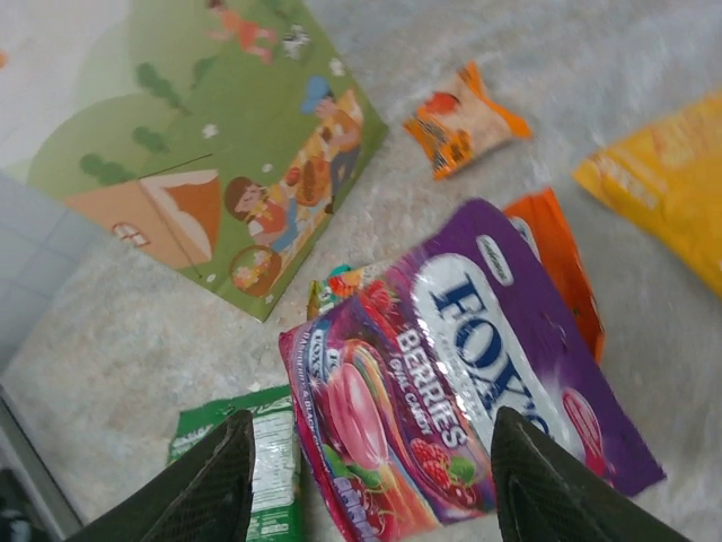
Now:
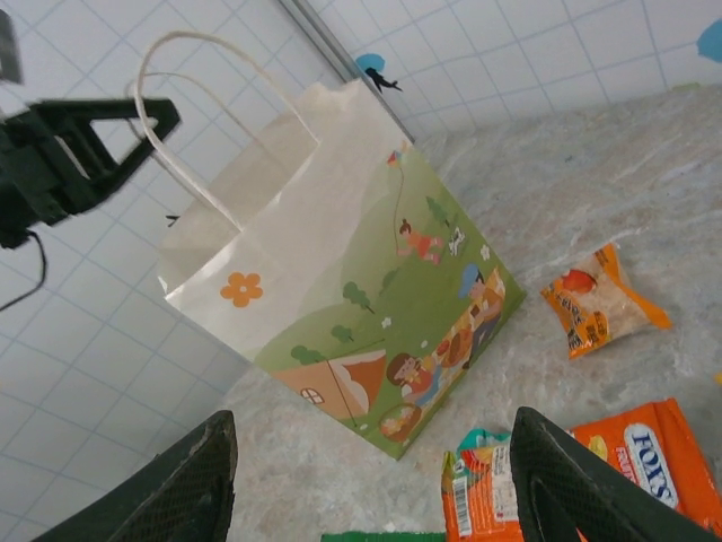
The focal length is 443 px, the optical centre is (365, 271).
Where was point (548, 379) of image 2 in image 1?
[414, 210]
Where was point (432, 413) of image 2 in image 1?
[297, 266]
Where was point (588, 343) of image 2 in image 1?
[452, 162]
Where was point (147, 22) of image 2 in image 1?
out of view
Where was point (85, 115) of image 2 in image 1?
moved
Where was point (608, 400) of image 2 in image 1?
hidden
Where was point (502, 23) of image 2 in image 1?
out of view
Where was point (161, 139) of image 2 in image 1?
out of view
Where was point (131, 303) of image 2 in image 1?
out of view
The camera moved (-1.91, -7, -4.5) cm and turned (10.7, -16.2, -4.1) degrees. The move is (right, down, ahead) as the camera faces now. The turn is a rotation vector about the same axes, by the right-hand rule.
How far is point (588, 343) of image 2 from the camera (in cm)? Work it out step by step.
Same point in image 1: (452, 162)
Lens distortion: small
Corrected for the turn = (452, 162) rotated by (-10.7, 16.2, 4.1) degrees = (595, 252)
Parallax in y = 252 - 343 = -91 px
Pixels from centre = 252 - 271 = -19 px
Depth = (focal length * move down - pixels from centre * move ahead) / parallax = (443 * (-7) - (-19) * (-4.5)) / (-91) = (-3101 - 85.5) / (-91) = -3186.5 / (-91) = 35.0 cm
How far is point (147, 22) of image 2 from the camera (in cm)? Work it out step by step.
Same point in image 1: out of view, so can't triangulate
Estimated depth: about 65.0 cm
